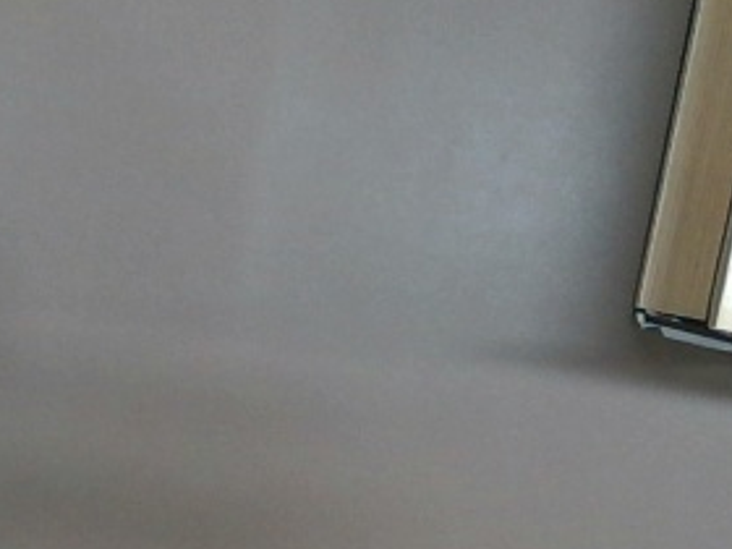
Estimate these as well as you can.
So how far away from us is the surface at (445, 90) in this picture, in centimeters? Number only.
64
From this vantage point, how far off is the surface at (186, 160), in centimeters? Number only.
64
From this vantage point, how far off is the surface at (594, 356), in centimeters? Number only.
64
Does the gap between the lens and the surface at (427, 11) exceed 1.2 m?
Nope.
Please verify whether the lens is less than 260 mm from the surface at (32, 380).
Nope.
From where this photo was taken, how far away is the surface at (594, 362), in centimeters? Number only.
64
